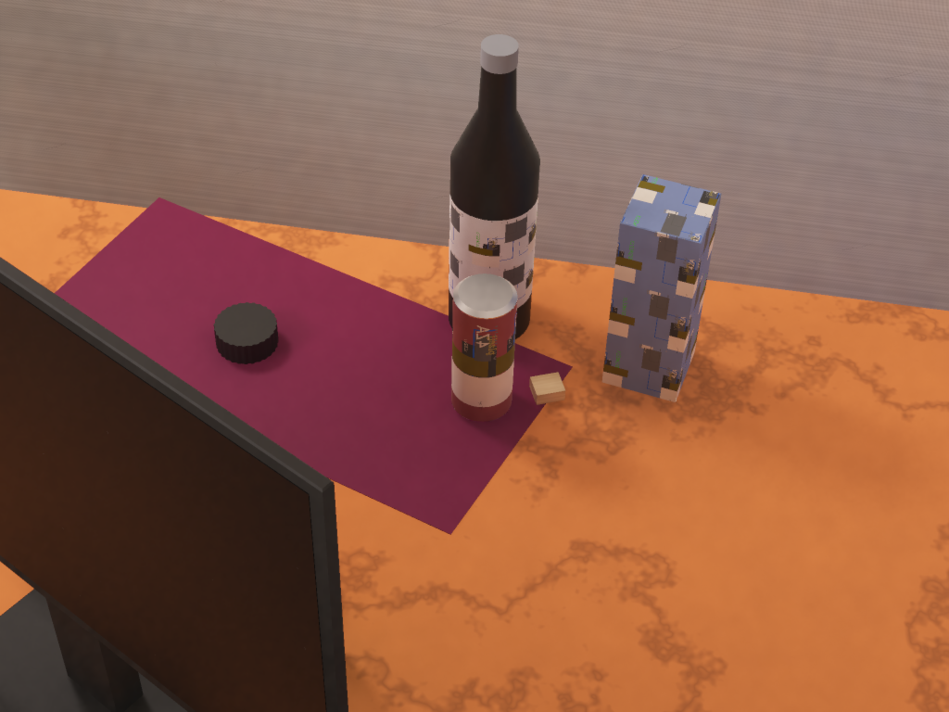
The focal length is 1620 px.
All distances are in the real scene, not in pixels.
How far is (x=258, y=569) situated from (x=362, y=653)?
41.2cm

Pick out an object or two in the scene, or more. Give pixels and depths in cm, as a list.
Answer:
- box [659,286]: 134.2 cm
- bottle [495,184]: 134.0 cm

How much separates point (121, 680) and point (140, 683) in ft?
0.085

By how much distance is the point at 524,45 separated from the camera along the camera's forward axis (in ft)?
5.782

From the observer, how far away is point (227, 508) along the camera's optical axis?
2.717 feet

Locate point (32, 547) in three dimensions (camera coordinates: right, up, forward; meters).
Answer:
(-0.290, -0.126, 1.064)

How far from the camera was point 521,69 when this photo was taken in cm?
178.5

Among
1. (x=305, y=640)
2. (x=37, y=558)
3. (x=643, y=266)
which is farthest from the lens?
(x=643, y=266)

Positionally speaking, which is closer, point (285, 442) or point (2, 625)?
point (2, 625)

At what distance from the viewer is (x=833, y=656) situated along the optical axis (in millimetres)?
1248

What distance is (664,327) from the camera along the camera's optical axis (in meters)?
1.372

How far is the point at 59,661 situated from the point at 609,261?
949 mm

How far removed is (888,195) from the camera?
1823mm

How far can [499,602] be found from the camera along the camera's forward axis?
50.27 inches

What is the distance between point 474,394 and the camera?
54.29 inches

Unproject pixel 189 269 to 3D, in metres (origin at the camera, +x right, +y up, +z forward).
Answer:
(-0.271, 0.082, 1.537)

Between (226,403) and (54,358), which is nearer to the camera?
(54,358)

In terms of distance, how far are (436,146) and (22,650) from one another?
0.859m
